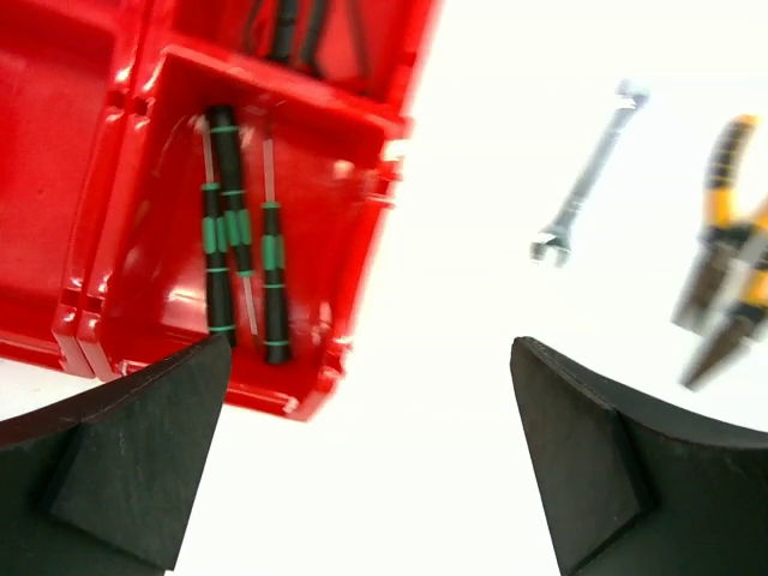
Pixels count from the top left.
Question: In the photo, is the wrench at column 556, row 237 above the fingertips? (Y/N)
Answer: Y.

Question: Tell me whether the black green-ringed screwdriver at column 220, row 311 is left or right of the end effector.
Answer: Should be left.

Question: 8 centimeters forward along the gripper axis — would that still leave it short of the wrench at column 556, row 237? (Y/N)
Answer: Y

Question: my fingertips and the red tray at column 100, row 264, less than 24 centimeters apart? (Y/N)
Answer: Y

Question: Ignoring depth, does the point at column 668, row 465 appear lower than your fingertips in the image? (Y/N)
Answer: Y.

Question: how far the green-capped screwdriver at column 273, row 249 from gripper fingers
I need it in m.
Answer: Around 0.151 meters to the green-capped screwdriver at column 273, row 249.

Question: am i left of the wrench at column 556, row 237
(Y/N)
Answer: Y

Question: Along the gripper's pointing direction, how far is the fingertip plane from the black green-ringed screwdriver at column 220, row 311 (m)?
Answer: Roughly 0.086 meters.

